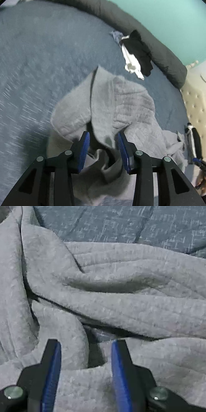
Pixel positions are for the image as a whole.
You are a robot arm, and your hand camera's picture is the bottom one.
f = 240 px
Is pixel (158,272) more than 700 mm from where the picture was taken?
No
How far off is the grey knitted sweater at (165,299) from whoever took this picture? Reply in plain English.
Looks like 246 mm.
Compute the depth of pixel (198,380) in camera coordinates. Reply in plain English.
Its depth is about 211 mm.
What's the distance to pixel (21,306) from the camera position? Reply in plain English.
Looks like 273 mm.
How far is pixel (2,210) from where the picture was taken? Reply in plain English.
Somewhere near 352 mm.
